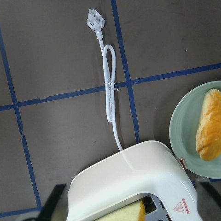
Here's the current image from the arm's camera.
Q: How far back from the lens is the toaster near column 128, row 179? I need it in cm.
A: 31.6cm.
Q: How far back from the lens is the surface at column 75, row 143? I need it in cm.
A: 46.6cm.
Q: How far back from the lens is the surface at column 165, row 20? I need it in cm.
A: 42.2cm.
Q: How far back from the lens is the surface at column 55, row 76? I need it in cm.
A: 45.0cm.
Q: How far back from the lens is the surface at column 113, row 106? I need it in cm.
A: 43.7cm.
Q: How far back from the lens is the surface at column 175, row 108? I need it in cm.
A: 41.7cm.
Q: Please report the distance between the lens and the surface at column 177, row 14. I need it in cm.
A: 42.0cm.
